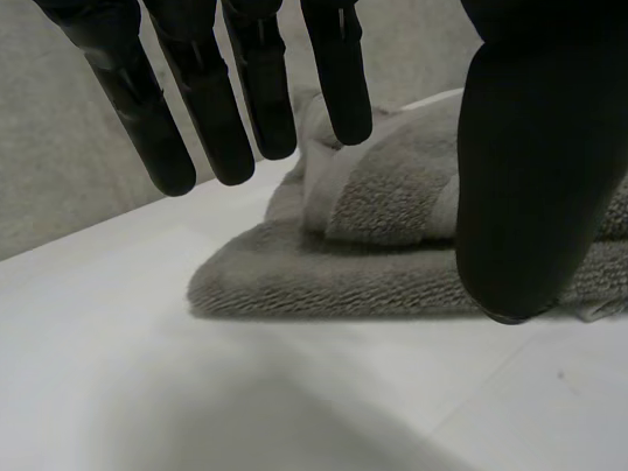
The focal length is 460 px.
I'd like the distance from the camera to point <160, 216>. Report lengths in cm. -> Measured from the camera, point <160, 216> is 53.8 cm away.
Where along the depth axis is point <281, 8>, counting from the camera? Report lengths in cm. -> From the lens, point <281, 8> is about 68.6 cm away.
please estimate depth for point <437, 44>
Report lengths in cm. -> The z-distance from the camera to point <437, 44> is 88.0 cm.
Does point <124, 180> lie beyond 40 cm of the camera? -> Yes
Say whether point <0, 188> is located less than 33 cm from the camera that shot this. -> No
